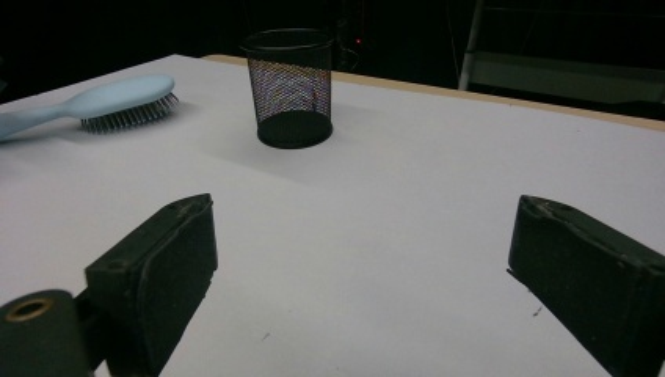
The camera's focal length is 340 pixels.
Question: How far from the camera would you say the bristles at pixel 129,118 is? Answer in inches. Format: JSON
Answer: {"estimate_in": 15.8}

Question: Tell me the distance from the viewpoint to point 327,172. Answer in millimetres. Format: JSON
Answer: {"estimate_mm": 311}

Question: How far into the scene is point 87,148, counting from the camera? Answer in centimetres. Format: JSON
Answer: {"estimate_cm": 35.7}

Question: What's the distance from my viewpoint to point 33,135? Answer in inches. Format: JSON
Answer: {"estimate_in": 15.0}

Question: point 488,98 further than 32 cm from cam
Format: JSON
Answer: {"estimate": true}

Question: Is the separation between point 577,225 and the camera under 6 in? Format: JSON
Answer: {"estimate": true}

